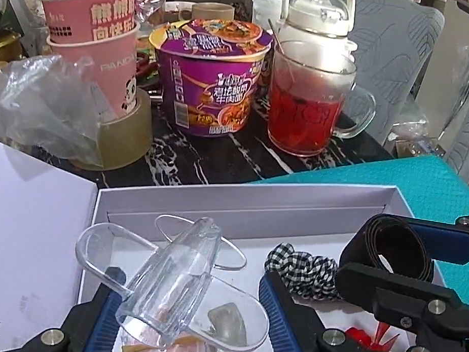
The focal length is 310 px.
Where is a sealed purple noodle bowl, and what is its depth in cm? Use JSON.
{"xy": [211, 75], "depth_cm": 28.3}
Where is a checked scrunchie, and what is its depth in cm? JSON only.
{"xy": [302, 266], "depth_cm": 18.5}
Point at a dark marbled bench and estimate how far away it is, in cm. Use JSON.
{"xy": [221, 161], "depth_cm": 31.9}
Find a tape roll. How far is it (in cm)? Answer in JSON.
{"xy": [125, 136], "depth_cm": 29.6}
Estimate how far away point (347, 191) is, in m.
0.202
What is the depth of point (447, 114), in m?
1.095
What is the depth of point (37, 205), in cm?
15.5
